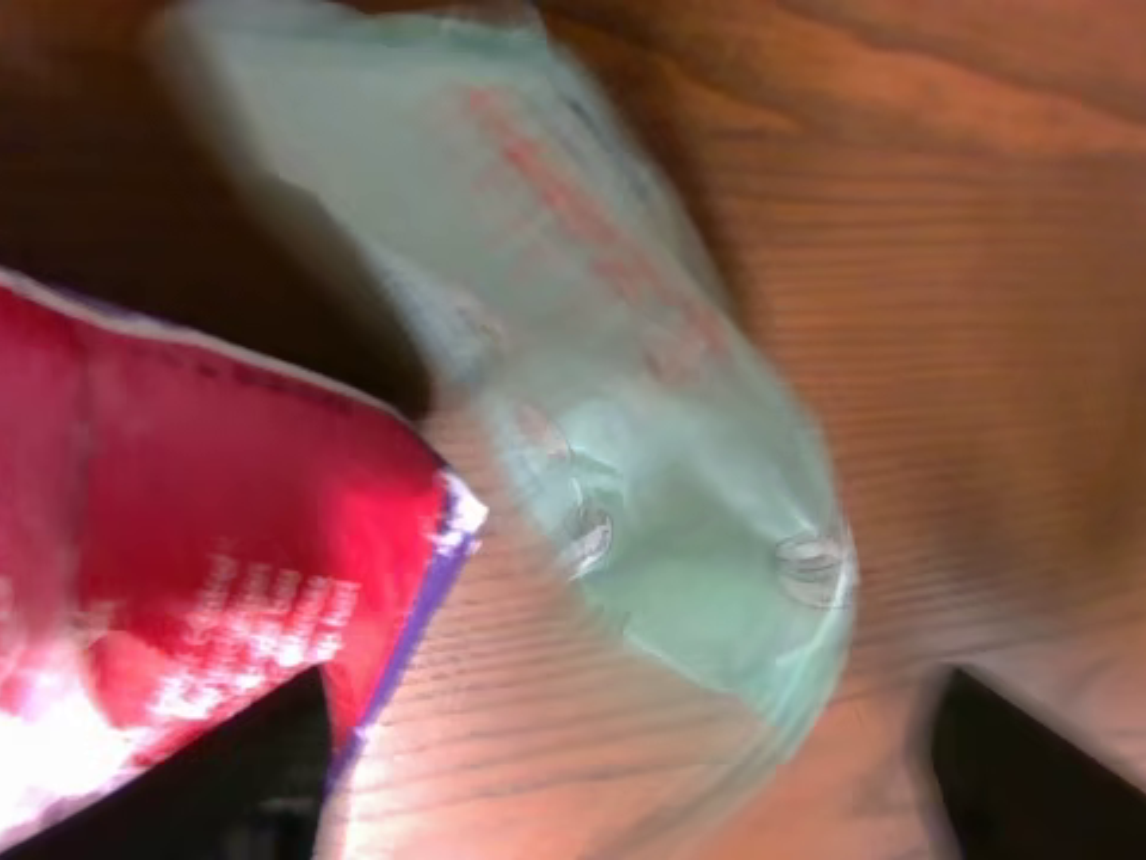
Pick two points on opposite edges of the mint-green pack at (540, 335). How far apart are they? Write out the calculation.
True size ≈ 6.2 cm
Edge pixels: (463, 399), (682, 218)
Apparent size = √((682 − 463)² + (399 − 218)²) = 284 px
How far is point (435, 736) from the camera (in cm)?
19.0
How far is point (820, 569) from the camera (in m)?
0.223
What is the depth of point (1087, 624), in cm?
29.9
